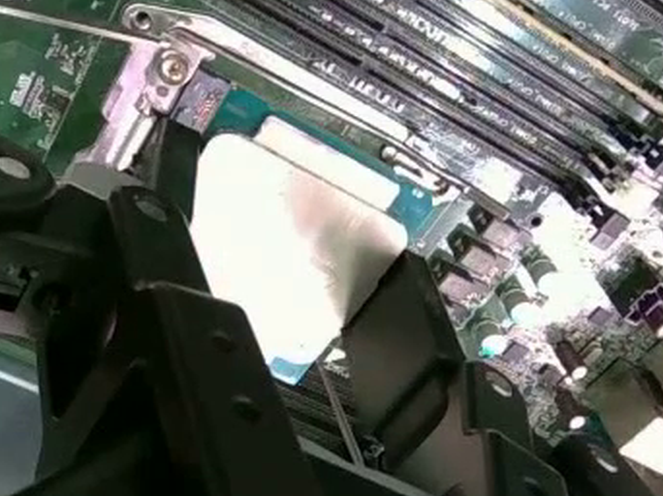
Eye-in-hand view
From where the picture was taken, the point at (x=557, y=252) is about 242 millimeters away.
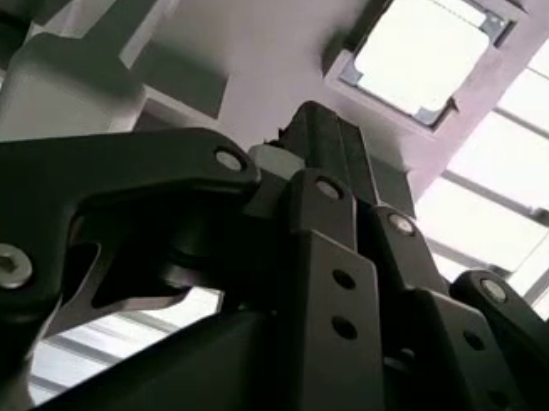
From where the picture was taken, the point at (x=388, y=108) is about 280 millimeters away.
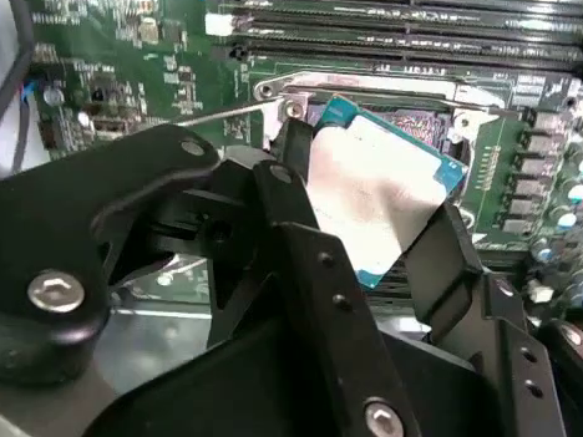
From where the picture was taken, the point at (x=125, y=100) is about 210 millimeters away.
